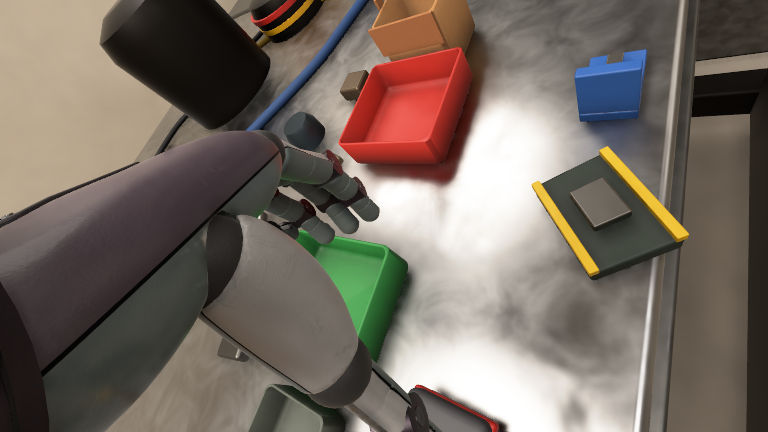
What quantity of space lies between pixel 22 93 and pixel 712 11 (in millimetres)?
2656

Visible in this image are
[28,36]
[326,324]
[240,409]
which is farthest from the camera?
[28,36]

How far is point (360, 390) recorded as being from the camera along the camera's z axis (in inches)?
4.04

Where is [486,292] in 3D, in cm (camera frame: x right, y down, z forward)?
(9.9, 7.4, 32.8)

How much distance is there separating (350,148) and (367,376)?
1.301 feet

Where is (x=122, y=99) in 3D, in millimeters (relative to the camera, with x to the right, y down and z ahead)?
(-1260, -561, 1635)

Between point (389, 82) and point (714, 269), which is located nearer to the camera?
point (389, 82)

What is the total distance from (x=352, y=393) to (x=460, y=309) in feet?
0.822

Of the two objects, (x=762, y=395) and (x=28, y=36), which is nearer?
(x=762, y=395)

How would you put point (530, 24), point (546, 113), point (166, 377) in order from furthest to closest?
point (166, 377)
point (530, 24)
point (546, 113)

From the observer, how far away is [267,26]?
87.0 cm

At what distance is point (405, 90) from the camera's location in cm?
53.0

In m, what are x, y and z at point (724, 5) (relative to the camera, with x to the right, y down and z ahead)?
(1.207, -0.746, 1.203)

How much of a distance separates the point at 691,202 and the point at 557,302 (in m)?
1.037

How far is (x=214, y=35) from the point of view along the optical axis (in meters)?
0.741

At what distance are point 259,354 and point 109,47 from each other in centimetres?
89.1

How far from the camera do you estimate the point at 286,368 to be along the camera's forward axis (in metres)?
0.089

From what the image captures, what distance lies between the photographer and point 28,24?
137.0cm

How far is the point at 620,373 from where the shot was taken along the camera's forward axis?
251 mm

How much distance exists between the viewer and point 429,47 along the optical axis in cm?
46.3

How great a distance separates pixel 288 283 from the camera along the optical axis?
0.083 metres

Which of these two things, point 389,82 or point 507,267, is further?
point 389,82

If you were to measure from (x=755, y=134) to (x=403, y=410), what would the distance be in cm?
118.2
